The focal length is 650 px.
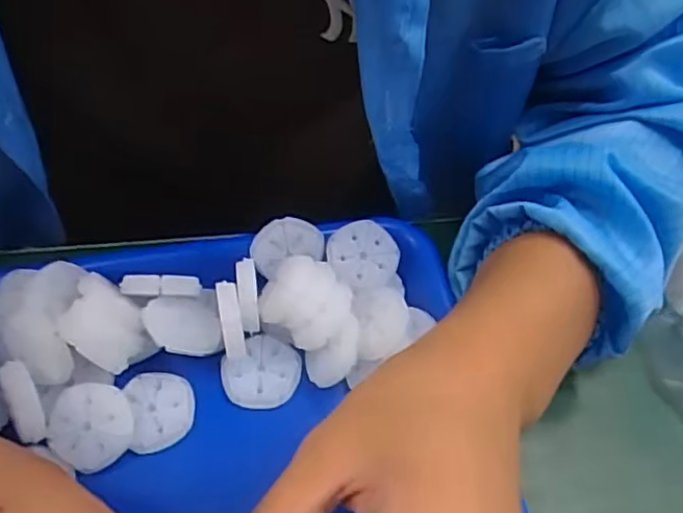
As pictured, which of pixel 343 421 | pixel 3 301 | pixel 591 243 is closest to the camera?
pixel 343 421

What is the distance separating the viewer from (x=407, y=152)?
0.319m

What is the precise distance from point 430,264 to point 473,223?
0.037 meters

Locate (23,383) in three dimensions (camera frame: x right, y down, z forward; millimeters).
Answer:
(-142, 56, 294)

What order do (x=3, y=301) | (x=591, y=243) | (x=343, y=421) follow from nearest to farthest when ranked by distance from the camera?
1. (x=343, y=421)
2. (x=591, y=243)
3. (x=3, y=301)

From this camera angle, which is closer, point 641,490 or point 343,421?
point 343,421

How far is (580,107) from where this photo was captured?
339mm

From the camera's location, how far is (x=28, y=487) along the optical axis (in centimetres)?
19.1

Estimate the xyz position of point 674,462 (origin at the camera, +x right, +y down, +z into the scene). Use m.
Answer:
(0.165, 0.102, 0.316)

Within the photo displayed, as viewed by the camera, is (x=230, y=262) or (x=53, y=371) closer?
(x=53, y=371)

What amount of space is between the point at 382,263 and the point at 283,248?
0.175ft

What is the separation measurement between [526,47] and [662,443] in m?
0.208

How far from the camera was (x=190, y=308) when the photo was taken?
0.324 metres

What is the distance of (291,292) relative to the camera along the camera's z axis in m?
0.322

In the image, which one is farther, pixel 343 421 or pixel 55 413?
pixel 55 413

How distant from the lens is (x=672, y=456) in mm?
318

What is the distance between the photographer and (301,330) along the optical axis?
320 mm

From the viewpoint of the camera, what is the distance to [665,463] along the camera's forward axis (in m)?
0.316

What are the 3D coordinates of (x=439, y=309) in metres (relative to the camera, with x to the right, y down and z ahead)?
(0.052, 0.028, 0.339)

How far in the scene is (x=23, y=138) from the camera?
307 millimetres

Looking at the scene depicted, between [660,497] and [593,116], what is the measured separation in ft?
0.632
